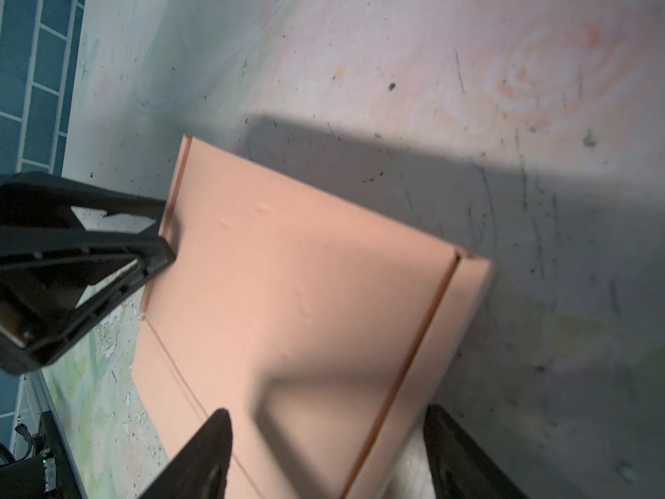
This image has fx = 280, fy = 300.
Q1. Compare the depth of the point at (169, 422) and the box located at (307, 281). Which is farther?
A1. The point at (169, 422).

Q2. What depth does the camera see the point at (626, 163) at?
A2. 8.4 cm.

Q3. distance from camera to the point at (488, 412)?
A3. 9.6 cm.

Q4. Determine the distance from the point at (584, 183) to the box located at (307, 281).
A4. 9.0 cm.

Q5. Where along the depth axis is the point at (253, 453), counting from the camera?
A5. 10.3 cm.

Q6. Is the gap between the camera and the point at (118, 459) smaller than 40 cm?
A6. Yes.

